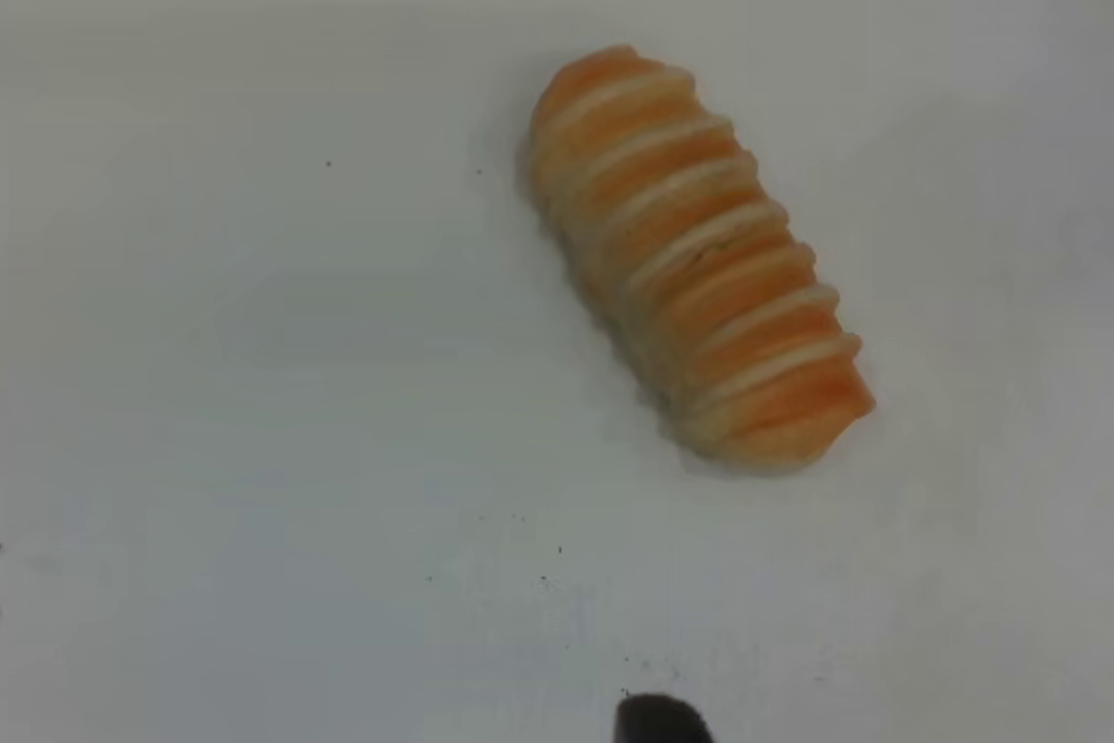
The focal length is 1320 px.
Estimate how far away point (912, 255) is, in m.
0.45
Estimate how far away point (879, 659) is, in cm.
41.0
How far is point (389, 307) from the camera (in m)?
0.43
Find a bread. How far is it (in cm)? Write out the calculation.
Position in the image: (689, 262)
Edge pixels: (568, 68), (814, 459)
Apparent size = sqrt((814 - 568)^2 + (459 - 68)^2) = 462 px
Actual size ≈ 14.6 cm
Depth = focal length * actual size / apparent size = 1320 * 14.6 / 462 = 41.7 cm
